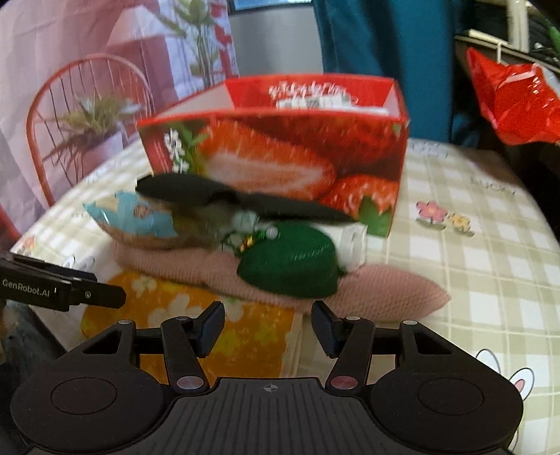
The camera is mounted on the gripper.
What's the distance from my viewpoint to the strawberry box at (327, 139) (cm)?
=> 20.2 cm
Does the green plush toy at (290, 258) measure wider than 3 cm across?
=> yes
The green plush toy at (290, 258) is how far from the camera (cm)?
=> 16.3 cm
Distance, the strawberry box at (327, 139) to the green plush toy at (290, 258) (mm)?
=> 110 mm
